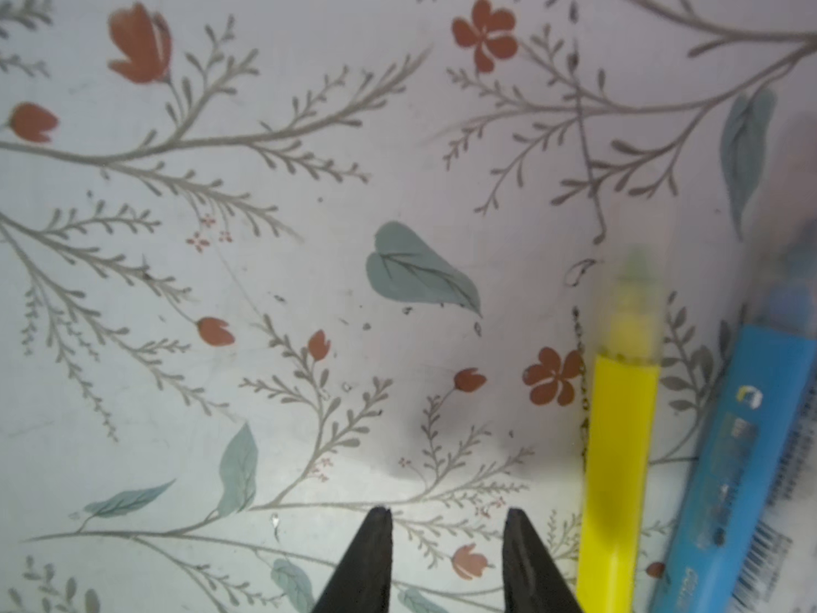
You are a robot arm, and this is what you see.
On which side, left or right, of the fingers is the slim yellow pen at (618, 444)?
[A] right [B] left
A

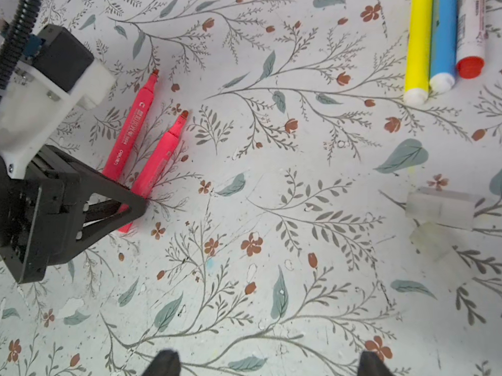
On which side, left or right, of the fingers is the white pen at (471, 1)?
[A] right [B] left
A

